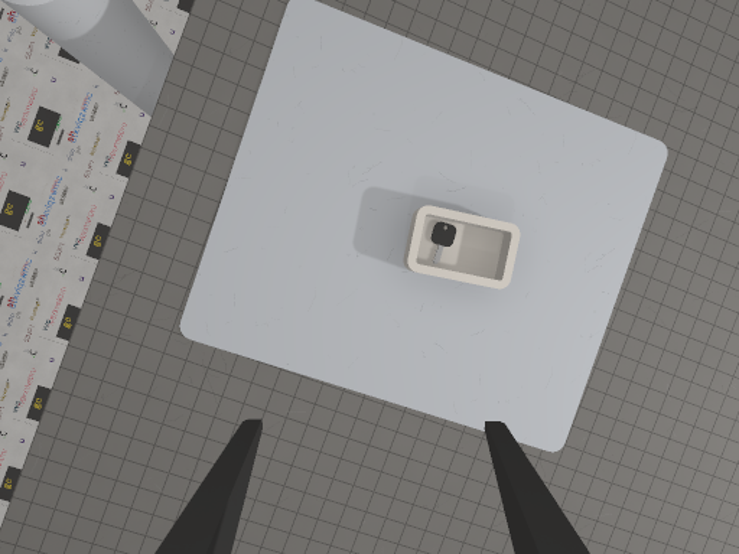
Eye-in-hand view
To get the spot at pixel [625, 140] straight ahead of the gripper, up or down in its camera view?
Up
To get the spot at pixel [609, 520] straight ahead of the gripper, up or down in its camera view?
Down
To get the spot at pixel [361, 172] straight ahead of the gripper, up or down in its camera view?
Up
Which side would I find the key on relative to my fingers, left or right?
Right
How far forward of the tool tip is the key, along the tool axis? Roughly is fine. Spell it out.
Twenty-nine centimetres
Could you estimate how far the tray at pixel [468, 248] is from the fingertips of the gripper? Roughly is fine. Spell it out.
Thirty-one centimetres
What's the sideways correction so the jaws line up with the spot at pixel [609, 520]? Roughly is fine. Spell it out.
Right: twenty-four centimetres
